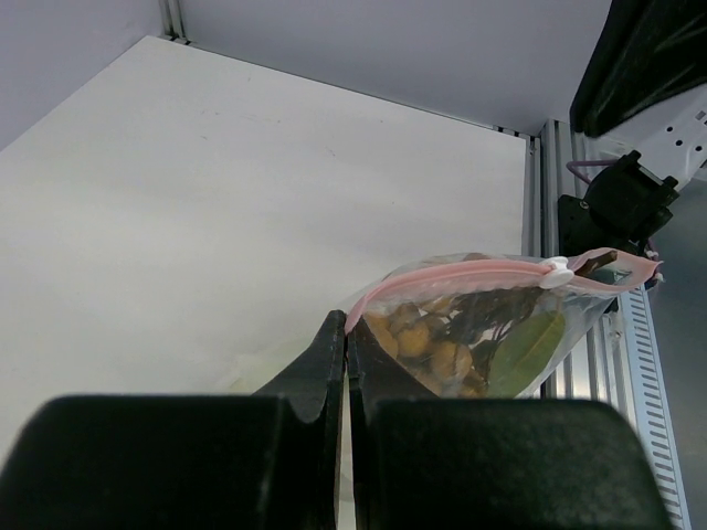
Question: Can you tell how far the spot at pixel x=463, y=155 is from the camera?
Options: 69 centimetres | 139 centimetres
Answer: 69 centimetres

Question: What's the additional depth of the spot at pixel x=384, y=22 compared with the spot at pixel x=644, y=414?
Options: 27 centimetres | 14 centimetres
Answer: 27 centimetres

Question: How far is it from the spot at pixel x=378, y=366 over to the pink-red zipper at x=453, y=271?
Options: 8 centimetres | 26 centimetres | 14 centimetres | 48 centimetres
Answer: 8 centimetres

